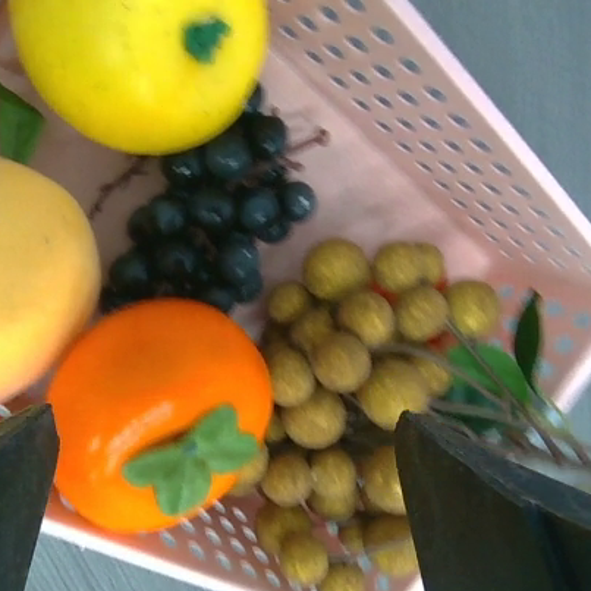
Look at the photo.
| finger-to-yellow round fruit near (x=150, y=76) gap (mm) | 101 |
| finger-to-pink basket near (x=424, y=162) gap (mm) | 176 |
